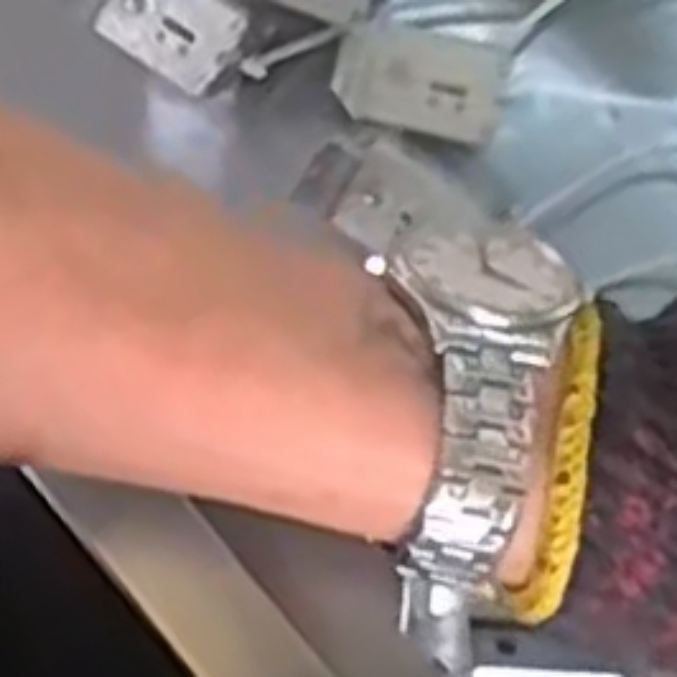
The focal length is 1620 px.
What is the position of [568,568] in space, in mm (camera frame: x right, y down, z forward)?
(43, 43, 298)

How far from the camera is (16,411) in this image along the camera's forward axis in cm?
27.9

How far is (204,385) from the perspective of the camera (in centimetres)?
28.4

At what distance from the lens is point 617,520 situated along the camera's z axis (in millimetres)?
297

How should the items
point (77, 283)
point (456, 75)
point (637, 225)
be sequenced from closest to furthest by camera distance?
point (77, 283) < point (456, 75) < point (637, 225)

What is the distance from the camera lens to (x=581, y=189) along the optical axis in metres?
0.406

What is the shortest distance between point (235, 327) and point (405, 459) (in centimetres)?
4.0

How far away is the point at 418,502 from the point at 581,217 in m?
0.144

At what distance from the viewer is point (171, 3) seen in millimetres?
375

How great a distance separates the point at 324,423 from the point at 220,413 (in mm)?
19

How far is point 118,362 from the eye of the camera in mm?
278

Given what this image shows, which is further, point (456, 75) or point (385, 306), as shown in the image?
point (456, 75)

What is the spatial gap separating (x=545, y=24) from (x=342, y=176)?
0.333ft

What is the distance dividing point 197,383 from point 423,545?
52 mm

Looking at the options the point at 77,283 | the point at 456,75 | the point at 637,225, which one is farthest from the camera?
the point at 637,225

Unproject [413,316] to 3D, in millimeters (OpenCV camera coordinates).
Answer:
(14, -4, 299)

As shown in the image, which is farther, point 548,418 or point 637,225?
point 637,225

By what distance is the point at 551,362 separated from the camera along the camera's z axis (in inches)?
11.78

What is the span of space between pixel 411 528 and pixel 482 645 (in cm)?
6.0

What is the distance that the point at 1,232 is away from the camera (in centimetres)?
26.5

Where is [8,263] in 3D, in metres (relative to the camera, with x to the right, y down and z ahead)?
(-0.054, -0.012, 0.265)

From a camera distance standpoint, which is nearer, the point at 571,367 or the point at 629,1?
the point at 571,367

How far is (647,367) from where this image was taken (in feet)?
1.014
